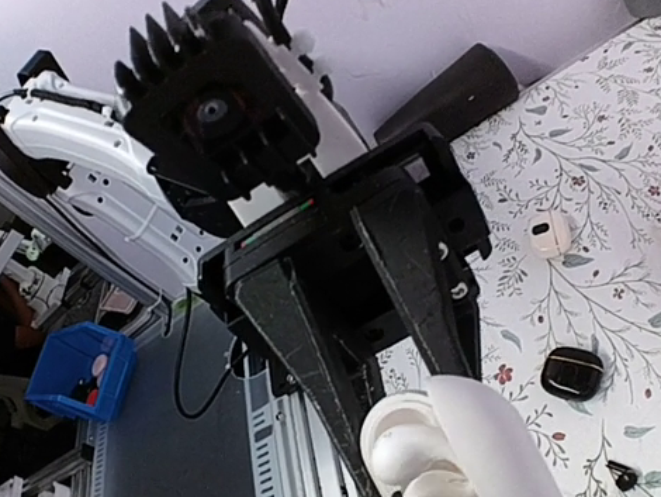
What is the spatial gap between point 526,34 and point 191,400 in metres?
0.74

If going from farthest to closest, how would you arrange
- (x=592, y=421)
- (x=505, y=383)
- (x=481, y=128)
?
(x=481, y=128) → (x=505, y=383) → (x=592, y=421)

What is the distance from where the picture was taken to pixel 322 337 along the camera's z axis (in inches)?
5.17

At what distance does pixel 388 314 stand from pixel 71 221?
2.212ft

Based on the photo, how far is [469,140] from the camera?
0.64 meters

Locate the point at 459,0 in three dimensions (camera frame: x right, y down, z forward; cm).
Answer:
(17.9, -34.9, 59.8)

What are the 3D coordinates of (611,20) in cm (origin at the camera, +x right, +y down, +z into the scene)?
(45.6, -38.0, 63.4)

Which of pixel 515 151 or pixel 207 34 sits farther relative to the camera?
pixel 515 151

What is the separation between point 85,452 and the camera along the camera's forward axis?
714 millimetres

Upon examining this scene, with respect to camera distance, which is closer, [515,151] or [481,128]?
[515,151]

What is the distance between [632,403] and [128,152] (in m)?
0.43

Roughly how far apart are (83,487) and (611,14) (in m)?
1.20

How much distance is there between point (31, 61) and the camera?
344 mm

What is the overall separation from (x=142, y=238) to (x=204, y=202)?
209mm

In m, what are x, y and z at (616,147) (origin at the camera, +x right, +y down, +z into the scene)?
(0.327, -0.120, 0.477)

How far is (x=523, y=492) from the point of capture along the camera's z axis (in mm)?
78

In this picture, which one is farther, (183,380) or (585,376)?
(183,380)

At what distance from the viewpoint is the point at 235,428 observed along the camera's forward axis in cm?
56.7

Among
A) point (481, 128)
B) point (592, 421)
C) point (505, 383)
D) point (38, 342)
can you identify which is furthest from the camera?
point (38, 342)

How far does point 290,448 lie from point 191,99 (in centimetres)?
47.2

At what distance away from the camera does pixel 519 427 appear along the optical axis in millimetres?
87

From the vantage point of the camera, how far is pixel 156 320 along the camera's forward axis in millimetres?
853

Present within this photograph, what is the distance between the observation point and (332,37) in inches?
23.98
